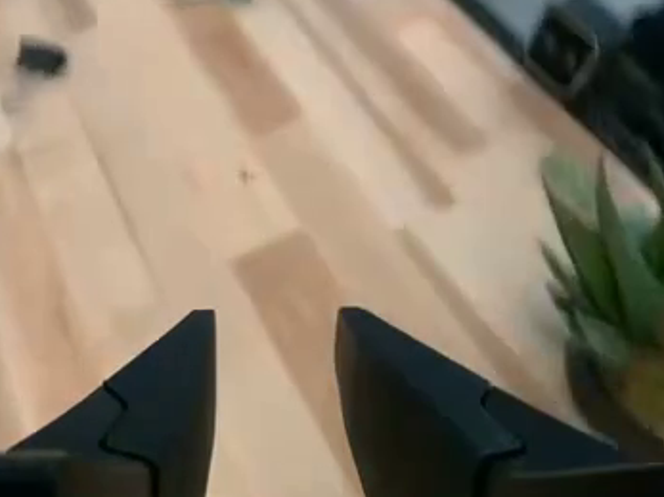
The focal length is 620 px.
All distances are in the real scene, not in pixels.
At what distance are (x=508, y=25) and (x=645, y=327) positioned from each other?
10.77 inches

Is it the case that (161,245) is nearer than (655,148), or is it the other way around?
(161,245)

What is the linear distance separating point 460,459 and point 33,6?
0.495 meters

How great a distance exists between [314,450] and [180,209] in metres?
0.157

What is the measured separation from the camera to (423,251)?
1.182 ft

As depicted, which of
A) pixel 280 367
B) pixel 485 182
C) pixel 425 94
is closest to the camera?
pixel 280 367

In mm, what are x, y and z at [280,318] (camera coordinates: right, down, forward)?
(-29, 37, 333)

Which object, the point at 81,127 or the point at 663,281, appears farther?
the point at 81,127

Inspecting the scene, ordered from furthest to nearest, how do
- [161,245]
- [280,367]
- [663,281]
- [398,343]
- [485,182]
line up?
1. [485,182]
2. [161,245]
3. [280,367]
4. [663,281]
5. [398,343]

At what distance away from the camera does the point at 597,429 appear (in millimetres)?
318

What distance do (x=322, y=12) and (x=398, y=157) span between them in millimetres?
142

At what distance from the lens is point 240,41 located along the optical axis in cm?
43.6

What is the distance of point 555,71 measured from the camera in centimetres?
40.9

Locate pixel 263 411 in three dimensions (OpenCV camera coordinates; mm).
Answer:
(-35, 81, 308)

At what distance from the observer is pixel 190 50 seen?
0.429 meters

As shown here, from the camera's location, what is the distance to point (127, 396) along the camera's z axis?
69 millimetres

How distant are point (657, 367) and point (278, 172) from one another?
0.217 metres

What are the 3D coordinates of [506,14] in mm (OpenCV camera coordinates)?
(121, -167, 462)

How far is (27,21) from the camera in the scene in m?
0.435

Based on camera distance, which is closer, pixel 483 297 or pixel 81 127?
pixel 483 297

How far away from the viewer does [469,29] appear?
0.454m

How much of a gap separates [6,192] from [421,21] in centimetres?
30.9

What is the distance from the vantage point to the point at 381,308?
341mm
